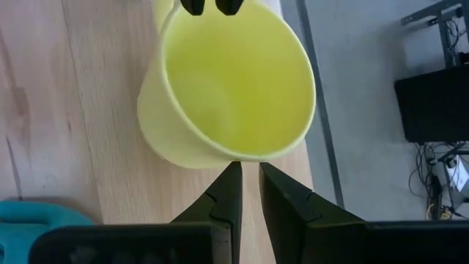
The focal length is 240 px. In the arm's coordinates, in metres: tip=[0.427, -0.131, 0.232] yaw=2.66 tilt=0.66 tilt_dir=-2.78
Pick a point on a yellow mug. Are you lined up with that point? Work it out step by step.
Yellow mug: at (234, 81)
Going straight down, the gripper lands at: (192, 166)
Gap right in the image ≈ 0.011 m
Gap up in the image ≈ 0.057 m
Image right, in the arm's axes = (cos(yaw), sin(yaw)) = (cos(2.66), sin(2.66)) = (-0.886, 0.463)
Image up, in the arm's axes = (-sin(yaw), cos(yaw)) = (-0.463, -0.886)
Move = gap right × image right + gap up × image up = 0.011 × (-0.886, 0.463) + 0.057 × (-0.463, -0.886) = (-0.036, -0.045) m
New position = tip + move = (0.427, -0.131) + (-0.036, -0.045) = (0.391, -0.176) m
Length of the move = √((-0.036)² + (-0.045)²) = 0.058 m
Lined up (within 0.02 m)? 0.058 ≥ 0.02, so no
